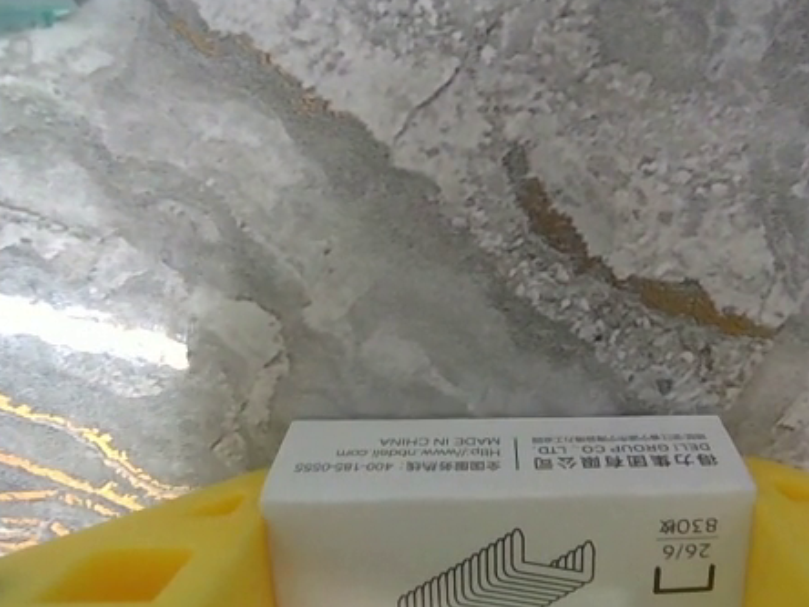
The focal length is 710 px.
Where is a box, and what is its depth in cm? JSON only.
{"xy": [438, 542], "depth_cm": 7.8}
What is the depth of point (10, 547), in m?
0.10
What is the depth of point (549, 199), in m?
0.08
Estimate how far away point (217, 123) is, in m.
0.08
